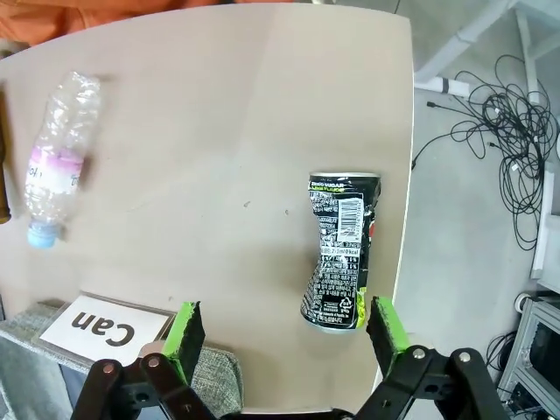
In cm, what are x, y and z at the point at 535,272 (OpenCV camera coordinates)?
(110.8, 24.8, 102.5)

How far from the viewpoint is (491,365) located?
1093mm

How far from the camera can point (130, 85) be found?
257 millimetres

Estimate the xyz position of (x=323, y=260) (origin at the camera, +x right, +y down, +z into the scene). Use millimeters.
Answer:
(30, 31, 214)

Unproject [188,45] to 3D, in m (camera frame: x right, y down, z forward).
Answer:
(-0.082, -0.153, 0.248)

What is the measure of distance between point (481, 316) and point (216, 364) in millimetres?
1267

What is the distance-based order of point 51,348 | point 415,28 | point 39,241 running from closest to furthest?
1. point 51,348
2. point 39,241
3. point 415,28

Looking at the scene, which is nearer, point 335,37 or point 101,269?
point 335,37

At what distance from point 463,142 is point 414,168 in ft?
0.785

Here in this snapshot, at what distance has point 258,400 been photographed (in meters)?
0.272

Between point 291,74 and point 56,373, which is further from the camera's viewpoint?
point 56,373

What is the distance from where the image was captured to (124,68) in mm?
256

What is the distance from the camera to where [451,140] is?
3.412ft

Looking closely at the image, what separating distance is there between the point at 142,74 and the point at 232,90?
93 mm

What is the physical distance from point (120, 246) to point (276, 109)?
19.0 centimetres

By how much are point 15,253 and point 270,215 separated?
0.330m

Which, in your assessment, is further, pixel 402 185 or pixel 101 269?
pixel 101 269

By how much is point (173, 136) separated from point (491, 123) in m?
1.242

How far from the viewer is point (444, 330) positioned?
43.34 inches

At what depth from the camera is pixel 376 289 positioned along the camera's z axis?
0.248 meters

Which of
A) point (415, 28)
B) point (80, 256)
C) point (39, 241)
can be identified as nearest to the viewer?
point (39, 241)

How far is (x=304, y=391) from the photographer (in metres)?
0.265

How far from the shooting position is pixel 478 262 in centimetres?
106.9
